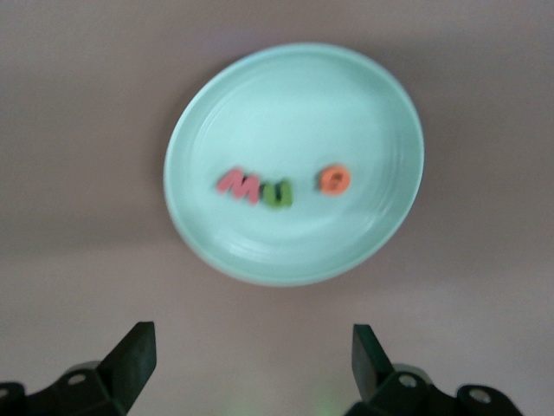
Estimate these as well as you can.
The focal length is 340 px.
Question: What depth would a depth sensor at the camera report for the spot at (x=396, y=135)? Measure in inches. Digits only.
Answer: 10.2

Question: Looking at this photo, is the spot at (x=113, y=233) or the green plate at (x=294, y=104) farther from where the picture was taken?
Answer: spot at (x=113, y=233)

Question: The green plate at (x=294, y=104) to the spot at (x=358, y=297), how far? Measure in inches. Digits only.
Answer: 8.9

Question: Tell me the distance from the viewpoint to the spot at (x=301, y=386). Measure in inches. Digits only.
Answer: 17.4

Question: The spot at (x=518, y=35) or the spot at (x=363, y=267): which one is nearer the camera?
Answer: spot at (x=518, y=35)

